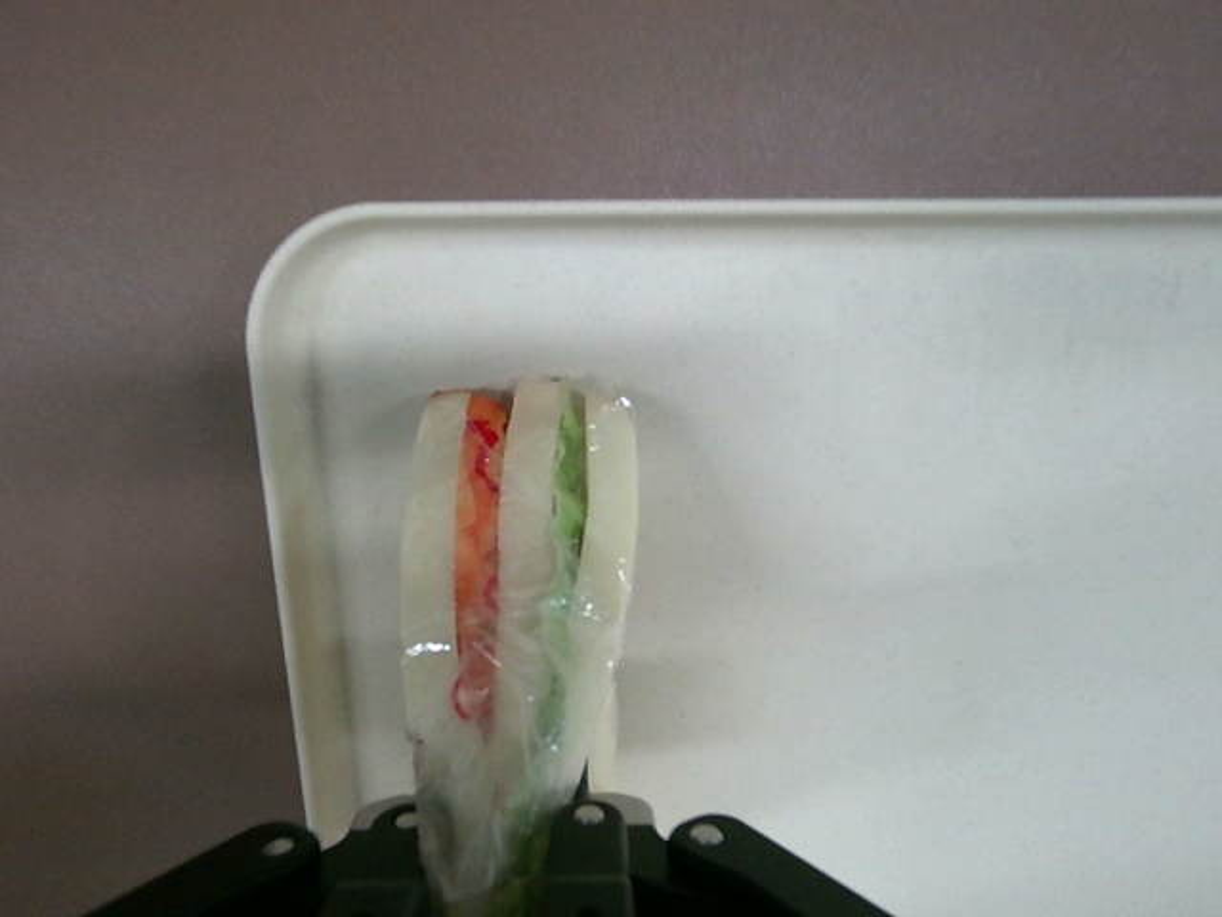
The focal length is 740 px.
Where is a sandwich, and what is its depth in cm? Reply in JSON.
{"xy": [516, 614], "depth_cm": 13.7}
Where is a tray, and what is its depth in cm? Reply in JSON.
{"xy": [919, 497], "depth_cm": 20.4}
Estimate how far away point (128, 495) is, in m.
0.203
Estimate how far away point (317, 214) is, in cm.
18.7
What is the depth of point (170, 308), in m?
0.192
